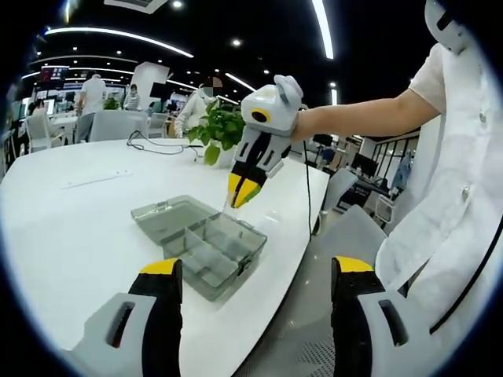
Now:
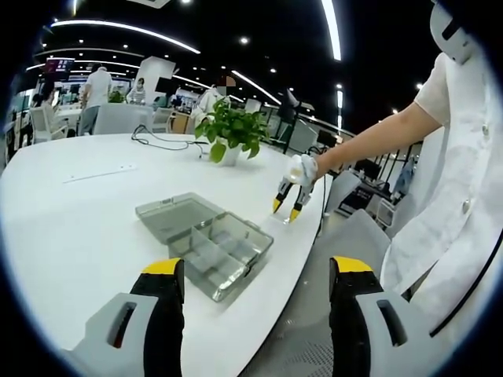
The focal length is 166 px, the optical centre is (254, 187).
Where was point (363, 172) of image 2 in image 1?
[360, 169]
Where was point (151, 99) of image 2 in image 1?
[146, 104]
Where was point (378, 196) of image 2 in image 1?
[376, 193]
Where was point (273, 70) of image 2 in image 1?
[266, 71]
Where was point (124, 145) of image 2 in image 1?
[120, 151]
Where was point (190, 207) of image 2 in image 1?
[185, 209]
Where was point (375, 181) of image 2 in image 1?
[372, 177]
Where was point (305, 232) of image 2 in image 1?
[300, 231]
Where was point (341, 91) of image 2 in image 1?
[335, 89]
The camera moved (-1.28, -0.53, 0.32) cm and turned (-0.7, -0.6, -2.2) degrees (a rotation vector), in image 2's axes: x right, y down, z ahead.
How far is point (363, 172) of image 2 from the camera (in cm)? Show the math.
Match in image 1: (360, 169)
Lens distortion: too large to triangulate
Depth by eye ≈ 279.3 cm
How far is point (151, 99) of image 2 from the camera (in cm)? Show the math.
Match in image 1: (146, 104)
Lens distortion: too large to triangulate
Depth by eye ≈ 366.6 cm
